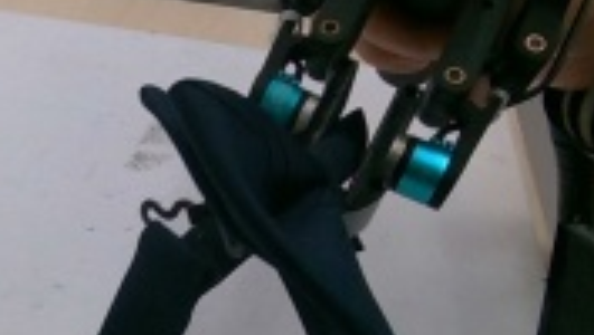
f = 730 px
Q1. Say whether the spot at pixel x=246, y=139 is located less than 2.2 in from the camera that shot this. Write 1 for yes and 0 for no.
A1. 0

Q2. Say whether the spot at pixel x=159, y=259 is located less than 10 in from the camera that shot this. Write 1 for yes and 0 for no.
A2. 1

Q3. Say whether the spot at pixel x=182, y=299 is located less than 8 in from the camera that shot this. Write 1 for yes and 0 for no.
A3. 1

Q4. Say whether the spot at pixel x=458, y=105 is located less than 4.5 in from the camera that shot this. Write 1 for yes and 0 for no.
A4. 0

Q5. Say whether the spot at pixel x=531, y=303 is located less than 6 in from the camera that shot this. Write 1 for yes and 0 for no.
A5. 0

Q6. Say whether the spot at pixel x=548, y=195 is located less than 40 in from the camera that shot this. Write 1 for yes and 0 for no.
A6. 1

